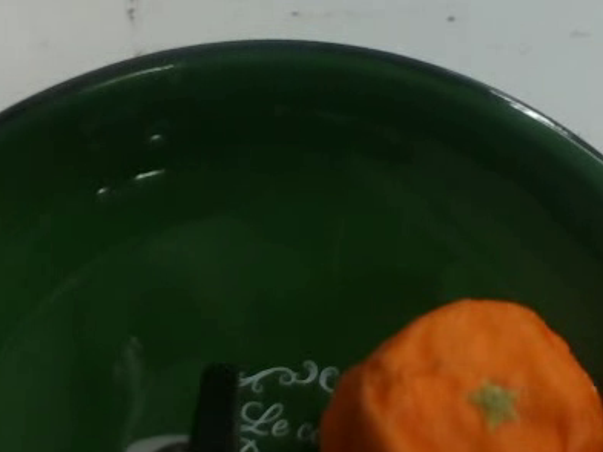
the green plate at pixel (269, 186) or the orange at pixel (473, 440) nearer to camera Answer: orange
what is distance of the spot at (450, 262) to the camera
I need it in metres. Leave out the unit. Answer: 0.247
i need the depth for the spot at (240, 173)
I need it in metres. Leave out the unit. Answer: 0.254
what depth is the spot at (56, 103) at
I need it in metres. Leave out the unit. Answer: 0.233
